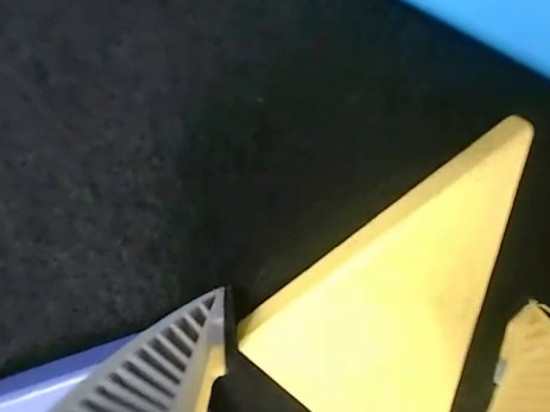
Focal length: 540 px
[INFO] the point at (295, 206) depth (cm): 9.9
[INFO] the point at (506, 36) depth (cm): 8.8
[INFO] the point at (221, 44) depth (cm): 8.5
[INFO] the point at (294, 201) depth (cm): 9.8
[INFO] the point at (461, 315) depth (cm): 11.1
